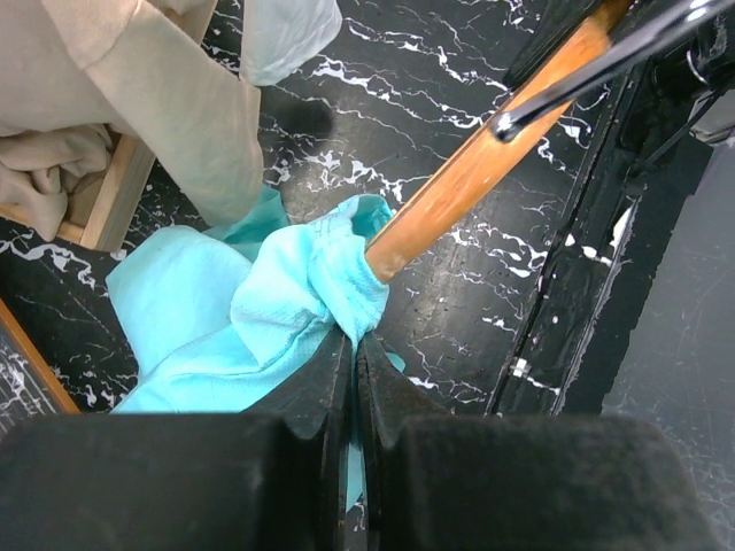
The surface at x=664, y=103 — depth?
20.8 inches from the camera.

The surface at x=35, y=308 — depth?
18.9 inches from the camera.

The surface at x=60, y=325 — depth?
19.0 inches from the camera.

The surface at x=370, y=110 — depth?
20.0 inches from the camera.

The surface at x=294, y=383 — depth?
3.7 inches from the camera.

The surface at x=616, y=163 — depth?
20.9 inches from the camera.

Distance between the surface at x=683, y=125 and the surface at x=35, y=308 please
~30.1 inches

